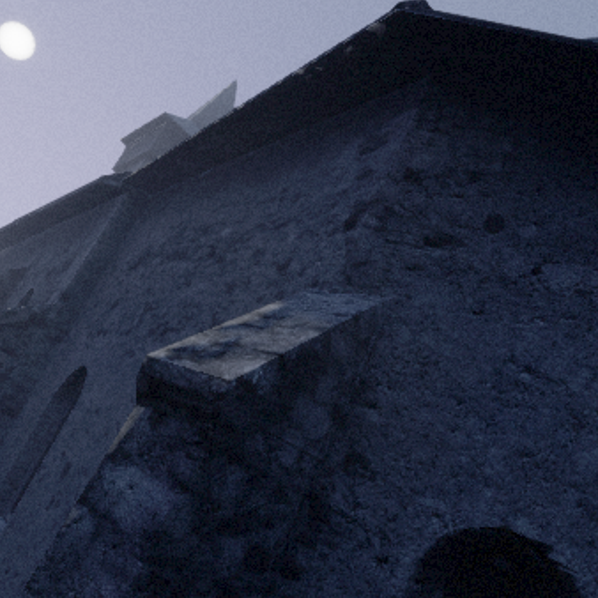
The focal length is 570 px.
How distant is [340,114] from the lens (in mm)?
5899

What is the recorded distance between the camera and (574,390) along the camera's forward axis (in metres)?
3.63

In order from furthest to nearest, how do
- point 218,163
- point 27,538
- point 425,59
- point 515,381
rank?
point 218,163, point 27,538, point 425,59, point 515,381

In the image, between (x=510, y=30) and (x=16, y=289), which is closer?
(x=510, y=30)

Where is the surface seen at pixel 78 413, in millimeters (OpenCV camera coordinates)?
(-2554, 1348, 6532)

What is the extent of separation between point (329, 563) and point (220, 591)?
77 cm

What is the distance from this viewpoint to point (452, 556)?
3.42 m

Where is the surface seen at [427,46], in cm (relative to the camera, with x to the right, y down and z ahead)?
(102, -196, 464)

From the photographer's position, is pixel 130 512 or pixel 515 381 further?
pixel 515 381

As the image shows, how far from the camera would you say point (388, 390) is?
150 inches

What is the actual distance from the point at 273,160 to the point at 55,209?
6858mm

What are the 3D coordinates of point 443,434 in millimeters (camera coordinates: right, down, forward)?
(950, 897, 3629)

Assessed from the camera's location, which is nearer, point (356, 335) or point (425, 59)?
point (356, 335)

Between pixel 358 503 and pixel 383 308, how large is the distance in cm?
131

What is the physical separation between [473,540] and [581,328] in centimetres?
160

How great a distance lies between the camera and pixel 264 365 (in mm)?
2936

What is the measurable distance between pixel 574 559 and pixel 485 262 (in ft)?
6.70

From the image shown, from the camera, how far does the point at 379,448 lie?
12.0 ft

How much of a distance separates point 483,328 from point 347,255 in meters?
1.13

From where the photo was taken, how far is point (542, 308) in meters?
3.91

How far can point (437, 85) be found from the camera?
4.89 metres

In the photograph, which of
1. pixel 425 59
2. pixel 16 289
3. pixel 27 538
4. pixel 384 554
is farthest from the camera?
pixel 16 289

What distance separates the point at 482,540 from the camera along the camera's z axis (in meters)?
3.44
